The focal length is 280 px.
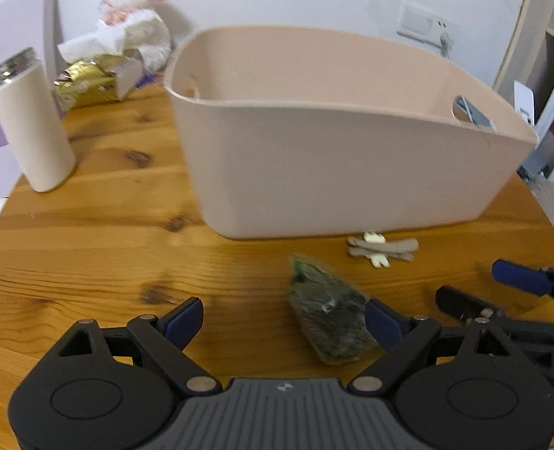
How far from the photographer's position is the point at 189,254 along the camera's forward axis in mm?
201

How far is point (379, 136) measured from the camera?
0.130 m

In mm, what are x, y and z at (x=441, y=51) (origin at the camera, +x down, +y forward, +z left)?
(-458, 542, -422)

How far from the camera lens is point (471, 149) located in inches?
5.59

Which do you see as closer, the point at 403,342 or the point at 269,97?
the point at 403,342

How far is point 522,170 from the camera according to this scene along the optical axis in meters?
0.435

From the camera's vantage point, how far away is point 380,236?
0.214 m

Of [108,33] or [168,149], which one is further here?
[108,33]

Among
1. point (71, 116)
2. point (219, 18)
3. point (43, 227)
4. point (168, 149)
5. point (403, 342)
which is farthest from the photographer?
point (219, 18)

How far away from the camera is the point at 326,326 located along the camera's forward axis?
0.153 meters

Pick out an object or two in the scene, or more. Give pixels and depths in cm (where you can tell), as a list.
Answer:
- plush lamb [133, 25]: 33.9 cm
- wooden table [95, 233]: 20.6 cm
- gold tissue box [91, 82]: 32.8 cm
- green packet [330, 322]: 15.3 cm
- white flask [31, 123]
- beige bin [323, 150]: 13.7 cm

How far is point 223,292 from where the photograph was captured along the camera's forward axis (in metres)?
0.184

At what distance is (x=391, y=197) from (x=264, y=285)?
10.4 centimetres

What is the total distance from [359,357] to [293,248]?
93 mm

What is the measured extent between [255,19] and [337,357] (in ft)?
2.023

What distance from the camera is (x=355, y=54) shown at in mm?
273

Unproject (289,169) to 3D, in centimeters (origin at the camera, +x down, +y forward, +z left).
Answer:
(-2.9, 14.7, -0.6)

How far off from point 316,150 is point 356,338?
0.352 feet
